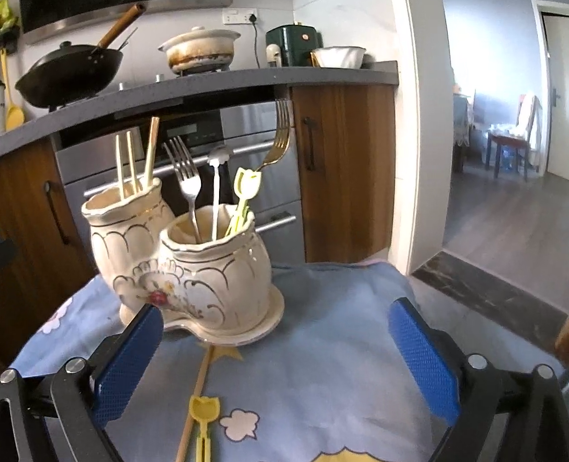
How far does pixel (348, 142) lie from the point of view of this shot, in inches? Answer: 32.9 in
closer to camera: pixel (373, 427) or pixel (136, 108)? Answer: pixel (373, 427)
Depth of pixel (470, 84) from the viewer, in inches? Answer: 93.6 in
depth from camera for pixel (433, 432)
Report lengths in inches. Answer: 6.0 in
